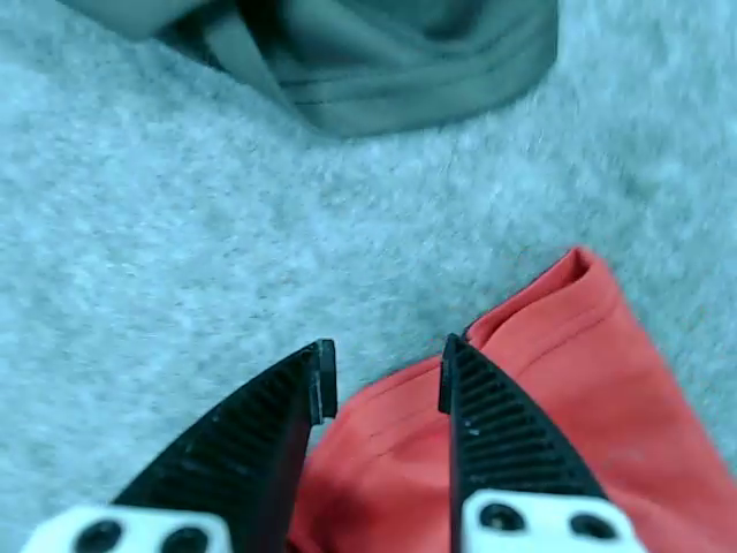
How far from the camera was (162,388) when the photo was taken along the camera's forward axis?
177 mm

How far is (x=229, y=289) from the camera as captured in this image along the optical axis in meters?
0.169

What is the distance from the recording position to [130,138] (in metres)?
0.154

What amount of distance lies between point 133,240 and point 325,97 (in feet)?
0.240

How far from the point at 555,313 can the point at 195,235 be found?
11.7 cm

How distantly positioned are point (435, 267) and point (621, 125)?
7.3cm

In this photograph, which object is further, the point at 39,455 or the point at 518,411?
the point at 39,455

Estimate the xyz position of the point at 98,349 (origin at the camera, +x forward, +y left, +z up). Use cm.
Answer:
(17.1, 8.3, -2.6)

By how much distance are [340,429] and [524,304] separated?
0.074 meters

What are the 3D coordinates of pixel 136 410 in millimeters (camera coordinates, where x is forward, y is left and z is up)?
(178, 74, -47)

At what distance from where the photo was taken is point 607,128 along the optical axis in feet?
0.541

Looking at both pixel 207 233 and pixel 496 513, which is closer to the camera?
pixel 496 513

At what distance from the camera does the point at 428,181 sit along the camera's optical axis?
0.164 m

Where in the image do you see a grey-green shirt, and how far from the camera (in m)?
(380, 58), 0.146 m

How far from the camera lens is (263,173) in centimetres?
16.0

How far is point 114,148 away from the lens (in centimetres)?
15.4

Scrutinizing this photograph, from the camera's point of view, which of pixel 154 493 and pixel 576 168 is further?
pixel 576 168

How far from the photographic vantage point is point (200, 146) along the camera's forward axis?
15.6 centimetres
